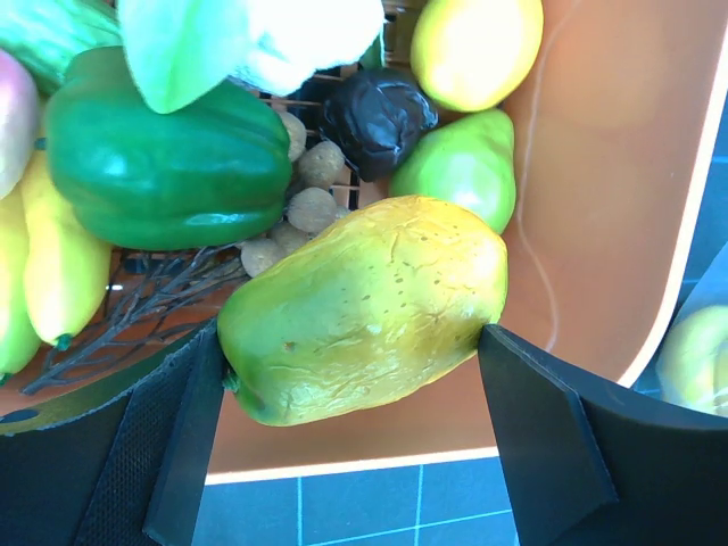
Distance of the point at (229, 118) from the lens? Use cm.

About 17.8cm.

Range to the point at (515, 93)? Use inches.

About 10.5in.

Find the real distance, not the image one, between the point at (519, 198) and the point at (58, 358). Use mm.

About 259mm.

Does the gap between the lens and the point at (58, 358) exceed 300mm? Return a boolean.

False

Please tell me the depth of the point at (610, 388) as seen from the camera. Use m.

About 0.092m.

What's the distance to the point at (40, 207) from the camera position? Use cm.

About 18.6cm.

